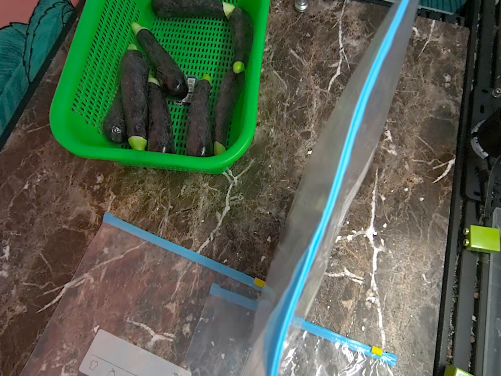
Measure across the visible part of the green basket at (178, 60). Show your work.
True span ≈ 26.7 cm
Endpoints: (70, 47), (260, 70)
Span in the image = √((260 − 70)² + (70 − 47)²) = 191 px
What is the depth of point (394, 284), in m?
0.429
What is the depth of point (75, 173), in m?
0.474
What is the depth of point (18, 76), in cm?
52.8
